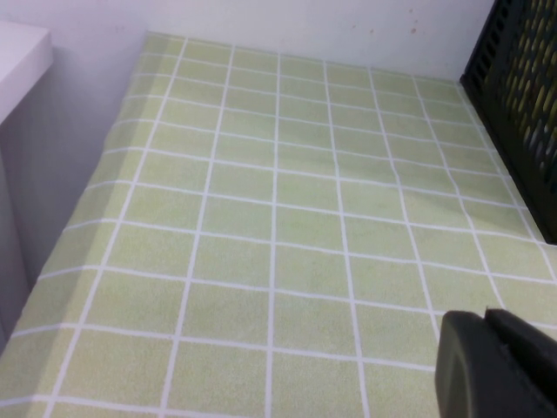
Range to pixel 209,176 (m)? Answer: Approximately 0.382 m.
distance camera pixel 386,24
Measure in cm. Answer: Approximately 55.0 cm.
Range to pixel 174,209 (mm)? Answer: Approximately 347 mm.
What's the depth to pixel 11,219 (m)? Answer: Approximately 0.691 m.
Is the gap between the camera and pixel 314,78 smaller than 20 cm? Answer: No.
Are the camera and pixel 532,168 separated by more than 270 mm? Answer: Yes.
